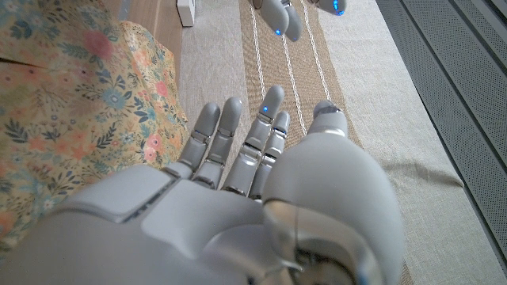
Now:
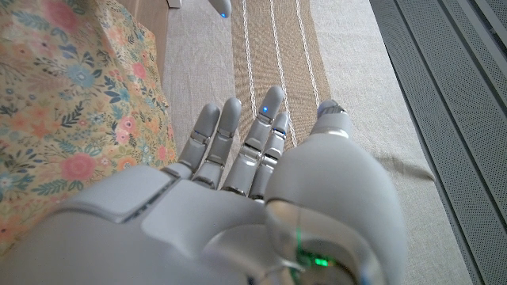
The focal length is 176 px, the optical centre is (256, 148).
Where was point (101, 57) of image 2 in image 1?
[131, 79]
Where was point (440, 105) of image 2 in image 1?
[459, 106]
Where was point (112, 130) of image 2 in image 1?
[141, 148]
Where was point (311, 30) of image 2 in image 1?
[321, 38]
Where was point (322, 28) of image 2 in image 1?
[332, 36]
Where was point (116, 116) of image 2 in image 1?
[144, 135]
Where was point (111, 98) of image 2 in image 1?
[140, 118]
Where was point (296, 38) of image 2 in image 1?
[306, 47]
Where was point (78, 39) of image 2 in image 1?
[112, 64]
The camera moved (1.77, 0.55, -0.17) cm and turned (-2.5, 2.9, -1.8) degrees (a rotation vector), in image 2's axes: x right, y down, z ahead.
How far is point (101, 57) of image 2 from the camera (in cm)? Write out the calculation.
Same point in image 1: (131, 79)
Lens distortion: small, but non-square pixels can throw off triangulation
Estimated depth ≈ 18.0 cm
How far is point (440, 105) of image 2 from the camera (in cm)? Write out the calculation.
Same point in image 1: (459, 106)
Lens distortion: small
Without the rotation = (459, 106) rotated by (2.5, -2.9, 1.8) degrees = (443, 106)
Disparity in x = 443 - 440 = 3 px, too small to triangulate
Estimated depth ≈ 112.2 cm
